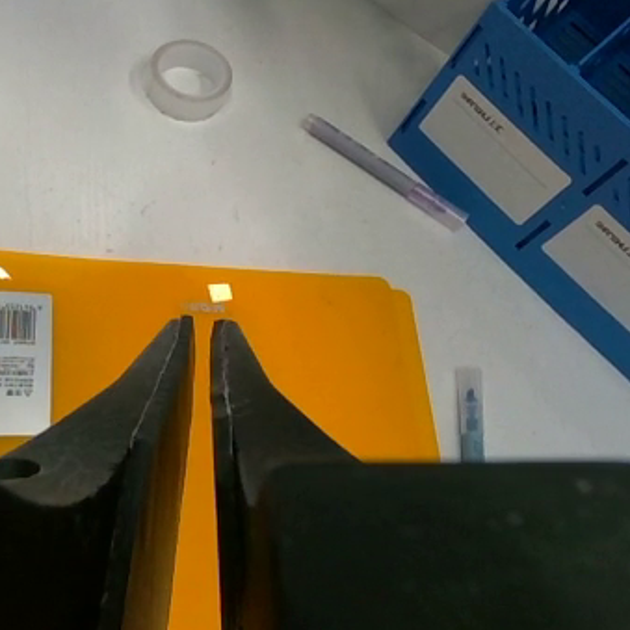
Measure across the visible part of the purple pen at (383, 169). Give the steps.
Physical size ≈ 12.1 cm
Edge pixels: (307, 117), (464, 224)
Size in pixels = √((464 - 307)² + (224 - 117)²) = 190 px
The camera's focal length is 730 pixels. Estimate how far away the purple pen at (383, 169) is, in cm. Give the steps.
Distance from the camera = focal length × physical size / size in pixels = 730 × 12.1 / 190 = 46.5 cm
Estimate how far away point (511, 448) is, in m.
0.40
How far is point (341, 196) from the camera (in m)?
0.45
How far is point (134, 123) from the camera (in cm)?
43.6
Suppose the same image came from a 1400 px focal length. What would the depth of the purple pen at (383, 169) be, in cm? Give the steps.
Distance from the camera = focal length × physical size / size in pixels = 1400 × 12.1 / 190 = 89.2 cm
